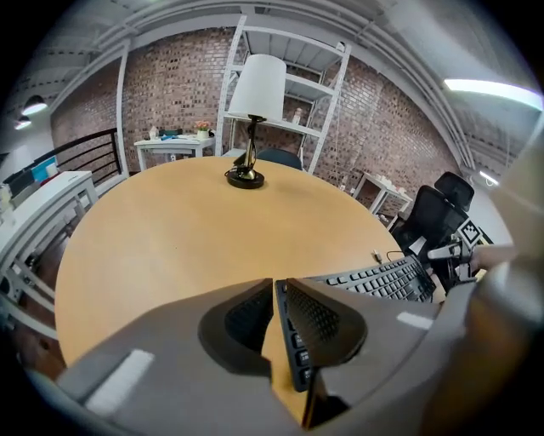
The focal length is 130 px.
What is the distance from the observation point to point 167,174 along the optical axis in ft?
1.25

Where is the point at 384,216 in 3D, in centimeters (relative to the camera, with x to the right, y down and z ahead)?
(249.4, 0.9, 237.2)

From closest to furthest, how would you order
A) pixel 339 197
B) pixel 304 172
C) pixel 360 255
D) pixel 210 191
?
1. pixel 360 255
2. pixel 210 191
3. pixel 339 197
4. pixel 304 172

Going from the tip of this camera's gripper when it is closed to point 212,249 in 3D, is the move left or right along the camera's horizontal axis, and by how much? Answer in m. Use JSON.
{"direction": "left", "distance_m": 0.113}

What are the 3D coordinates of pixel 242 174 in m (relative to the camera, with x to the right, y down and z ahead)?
(-0.102, -0.132, 0.389)

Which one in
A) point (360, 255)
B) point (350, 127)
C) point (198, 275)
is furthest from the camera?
point (350, 127)

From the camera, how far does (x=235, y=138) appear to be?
5.111 feet

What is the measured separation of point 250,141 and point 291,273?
376mm

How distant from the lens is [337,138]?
61.70 inches

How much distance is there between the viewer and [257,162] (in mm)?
687

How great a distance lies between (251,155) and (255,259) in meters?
0.33

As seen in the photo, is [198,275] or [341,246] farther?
[341,246]

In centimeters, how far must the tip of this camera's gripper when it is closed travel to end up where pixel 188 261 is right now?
15.3

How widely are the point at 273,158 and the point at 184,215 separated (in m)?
0.95

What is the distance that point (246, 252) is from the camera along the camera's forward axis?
21.1cm

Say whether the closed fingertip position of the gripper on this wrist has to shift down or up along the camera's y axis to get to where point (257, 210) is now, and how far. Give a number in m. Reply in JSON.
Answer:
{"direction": "up", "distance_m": 0.067}

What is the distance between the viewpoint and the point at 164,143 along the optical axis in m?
0.87

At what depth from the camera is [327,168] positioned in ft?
6.03

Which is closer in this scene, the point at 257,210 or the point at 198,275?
the point at 198,275

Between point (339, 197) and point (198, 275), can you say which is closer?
point (198, 275)

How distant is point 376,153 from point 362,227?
2.18m

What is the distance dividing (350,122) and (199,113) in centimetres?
210.6

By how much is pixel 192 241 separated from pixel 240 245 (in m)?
0.09

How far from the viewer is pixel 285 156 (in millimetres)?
1023

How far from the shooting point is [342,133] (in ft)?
4.97

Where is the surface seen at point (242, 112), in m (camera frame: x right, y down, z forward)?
(-0.079, -0.256, 0.260)

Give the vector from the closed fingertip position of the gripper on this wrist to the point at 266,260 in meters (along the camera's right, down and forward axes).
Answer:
(-0.022, 0.020, 0.097)
